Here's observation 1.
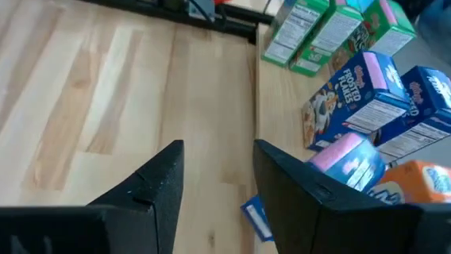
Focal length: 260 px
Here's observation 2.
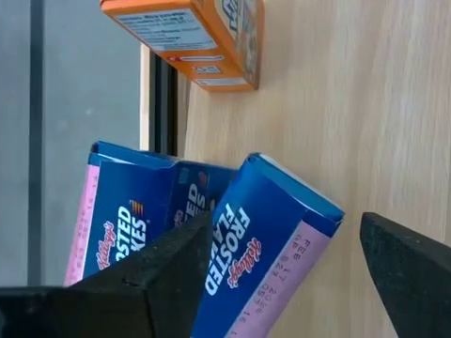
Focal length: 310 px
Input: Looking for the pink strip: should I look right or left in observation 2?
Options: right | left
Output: right
